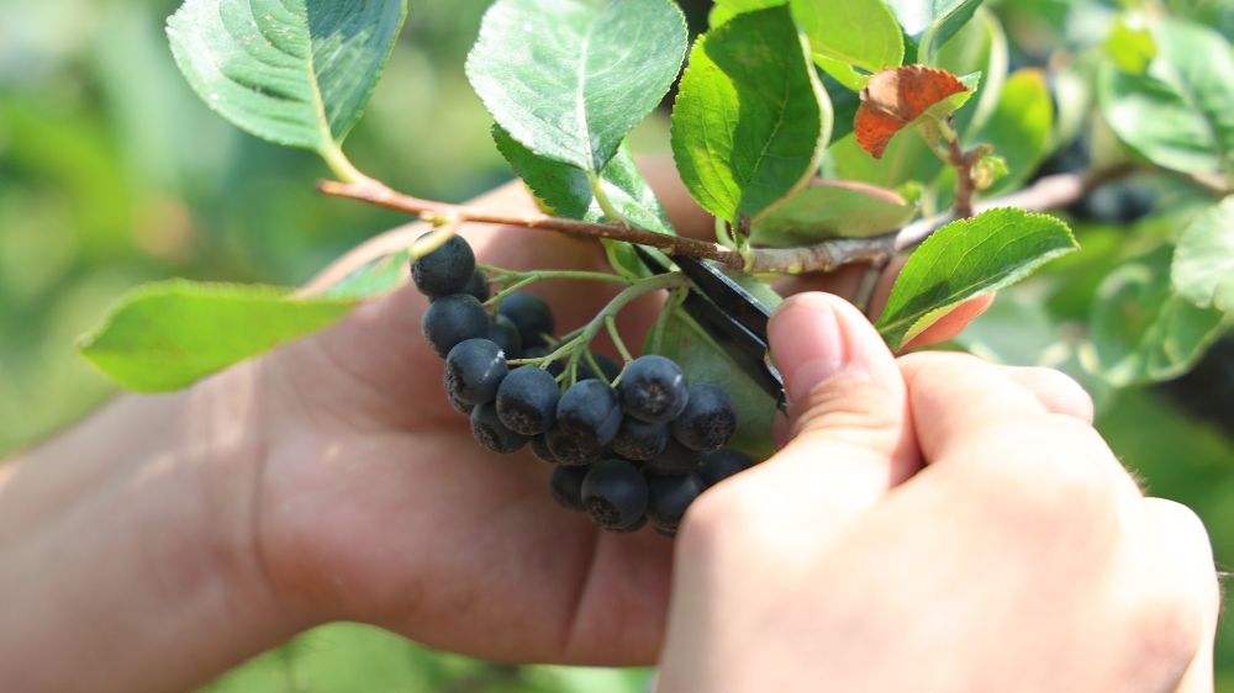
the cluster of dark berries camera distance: 13.3 in
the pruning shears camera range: 14.1 in
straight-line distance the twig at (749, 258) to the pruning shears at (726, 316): 0.5 in
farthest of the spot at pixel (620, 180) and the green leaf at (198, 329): the spot at pixel (620, 180)
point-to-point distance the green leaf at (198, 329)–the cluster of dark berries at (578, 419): 3.1 in
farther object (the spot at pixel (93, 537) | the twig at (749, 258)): the spot at pixel (93, 537)
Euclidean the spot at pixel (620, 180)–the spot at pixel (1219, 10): 8.6 in
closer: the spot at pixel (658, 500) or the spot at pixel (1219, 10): the spot at pixel (658, 500)
